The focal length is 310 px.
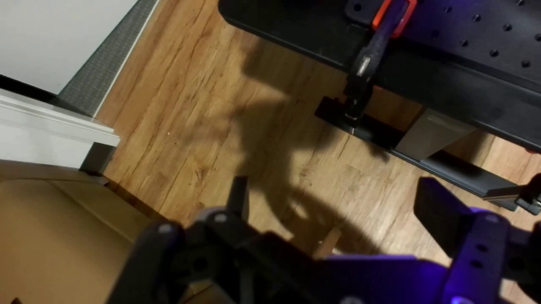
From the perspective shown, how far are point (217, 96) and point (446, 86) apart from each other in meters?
1.004

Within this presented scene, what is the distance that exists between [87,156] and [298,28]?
1.125m

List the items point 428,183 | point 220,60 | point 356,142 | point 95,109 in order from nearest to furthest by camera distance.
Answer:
point 428,183 → point 356,142 → point 220,60 → point 95,109

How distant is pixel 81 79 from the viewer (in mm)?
1378

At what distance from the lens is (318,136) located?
1083 mm

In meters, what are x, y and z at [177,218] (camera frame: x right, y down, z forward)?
(-0.359, 0.250, 1.166)

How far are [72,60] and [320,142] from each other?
1.111m

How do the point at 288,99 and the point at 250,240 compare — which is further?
the point at 288,99

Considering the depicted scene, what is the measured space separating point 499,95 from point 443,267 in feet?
0.835

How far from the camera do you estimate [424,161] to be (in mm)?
935

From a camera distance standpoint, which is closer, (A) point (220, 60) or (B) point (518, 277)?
(B) point (518, 277)

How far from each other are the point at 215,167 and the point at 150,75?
19.82 inches

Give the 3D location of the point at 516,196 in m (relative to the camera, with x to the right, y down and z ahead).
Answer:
(0.277, 0.050, 0.354)

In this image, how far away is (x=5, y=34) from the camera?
105.5cm

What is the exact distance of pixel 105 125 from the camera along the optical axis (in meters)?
1.312

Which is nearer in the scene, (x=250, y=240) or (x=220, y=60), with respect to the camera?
(x=250, y=240)

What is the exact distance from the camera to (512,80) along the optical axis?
0.271 m

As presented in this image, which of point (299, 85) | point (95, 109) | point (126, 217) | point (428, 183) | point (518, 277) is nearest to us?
point (518, 277)

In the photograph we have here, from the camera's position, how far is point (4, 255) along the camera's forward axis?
2.334 feet

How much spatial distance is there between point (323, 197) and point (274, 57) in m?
0.552

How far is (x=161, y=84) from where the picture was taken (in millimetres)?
1279

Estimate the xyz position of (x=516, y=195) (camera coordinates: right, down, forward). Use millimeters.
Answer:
(277, 49, 353)

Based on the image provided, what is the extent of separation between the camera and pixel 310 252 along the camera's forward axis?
1.032m
